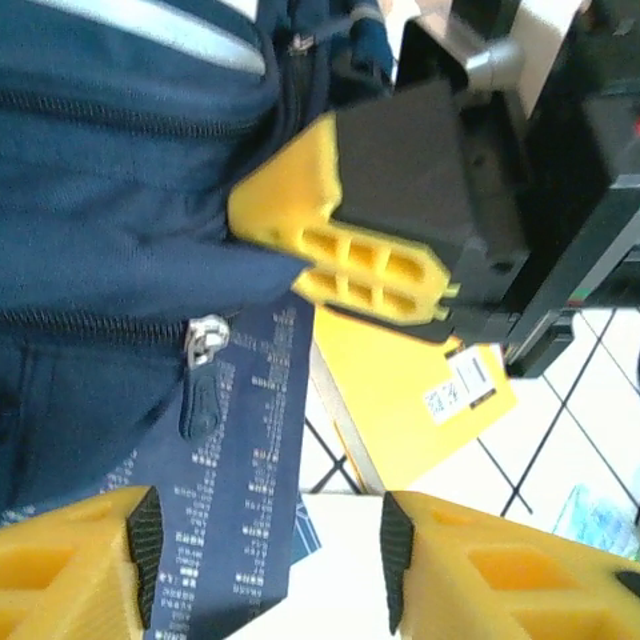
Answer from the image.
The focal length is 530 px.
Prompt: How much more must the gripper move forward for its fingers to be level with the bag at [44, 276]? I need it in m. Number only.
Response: 0.038

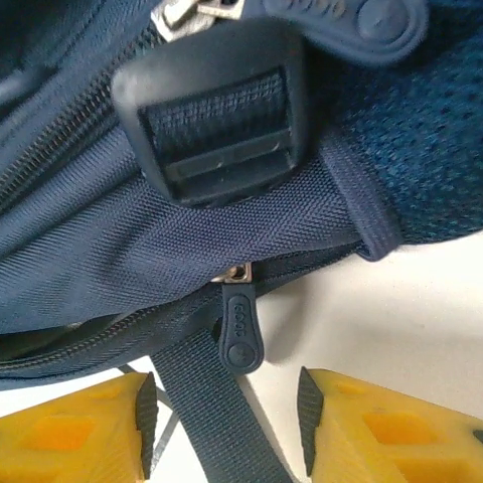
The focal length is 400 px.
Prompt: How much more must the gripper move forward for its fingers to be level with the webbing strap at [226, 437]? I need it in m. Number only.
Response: 0.019

